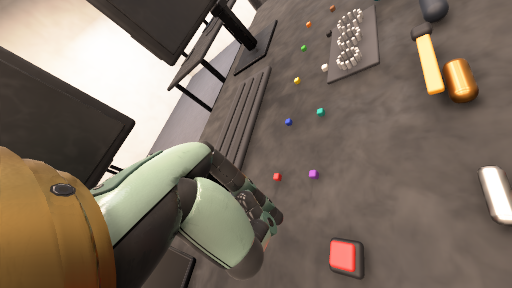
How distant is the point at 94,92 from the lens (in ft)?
13.809

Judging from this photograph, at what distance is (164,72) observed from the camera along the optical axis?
5.404 meters

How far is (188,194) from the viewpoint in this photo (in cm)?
7.3

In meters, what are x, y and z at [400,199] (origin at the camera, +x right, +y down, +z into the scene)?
(0.155, 0.060, 0.208)

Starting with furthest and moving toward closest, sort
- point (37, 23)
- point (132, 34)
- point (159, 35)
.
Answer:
point (37, 23), point (159, 35), point (132, 34)

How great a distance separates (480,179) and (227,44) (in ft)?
17.158

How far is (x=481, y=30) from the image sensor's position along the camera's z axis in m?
0.237

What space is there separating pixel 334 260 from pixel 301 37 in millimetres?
563

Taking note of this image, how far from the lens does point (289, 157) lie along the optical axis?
13.85 inches

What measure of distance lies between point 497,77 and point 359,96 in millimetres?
140

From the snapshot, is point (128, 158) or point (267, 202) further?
point (128, 158)

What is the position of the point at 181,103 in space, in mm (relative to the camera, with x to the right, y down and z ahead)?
(-1940, -1055, 5040)

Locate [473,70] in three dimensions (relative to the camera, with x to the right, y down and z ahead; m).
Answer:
(0.249, -0.084, 0.222)

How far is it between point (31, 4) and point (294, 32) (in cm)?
595.1

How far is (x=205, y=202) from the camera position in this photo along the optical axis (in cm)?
7.3

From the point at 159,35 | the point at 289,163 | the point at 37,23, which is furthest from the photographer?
the point at 37,23

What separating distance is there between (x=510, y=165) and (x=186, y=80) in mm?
6434

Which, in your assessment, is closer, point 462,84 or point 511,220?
point 511,220

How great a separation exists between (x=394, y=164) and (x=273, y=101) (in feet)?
1.033

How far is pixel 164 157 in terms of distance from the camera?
0.082 metres

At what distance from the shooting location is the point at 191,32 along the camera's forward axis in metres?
0.560

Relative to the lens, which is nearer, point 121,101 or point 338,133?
point 338,133

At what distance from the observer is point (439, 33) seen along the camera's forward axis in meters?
0.273
